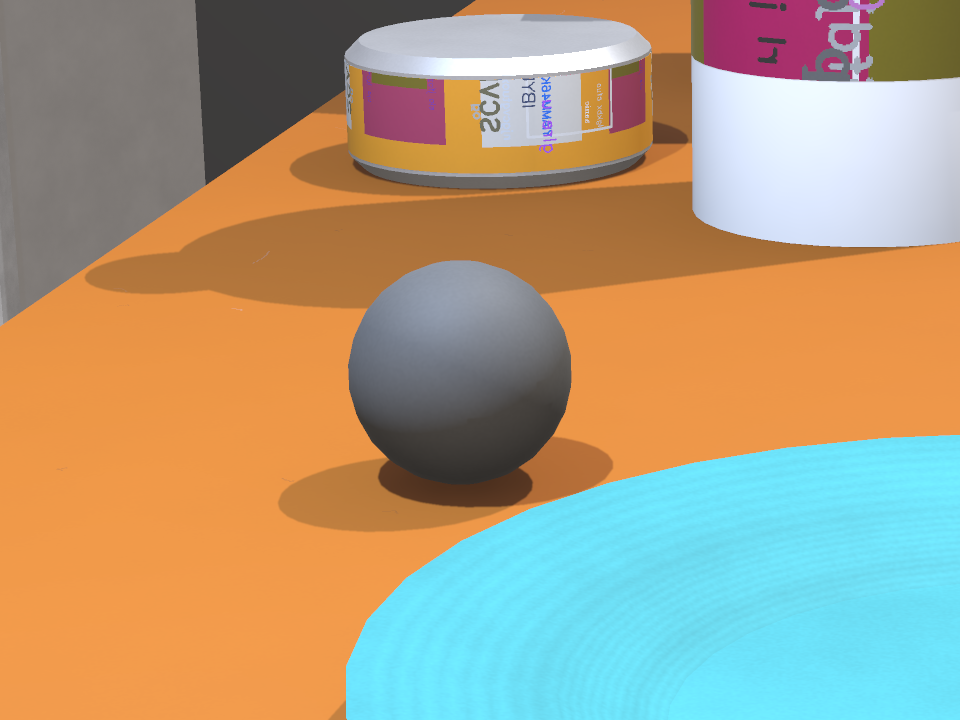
Input: how wide the ball at (460, 372) is?
A) 0.8 inches
B) 1.5 inches
Output: B
Input: Measure the can at (499, 100) to the ball at (460, 372), straight line.
A) 4.9 inches
B) 21.7 inches
C) 10.3 inches
Output: C
Input: Tell me how far into the scene the can at (499, 100) sits, measured from the camera.
A) 28.4 inches
B) 16.6 inches
Output: A
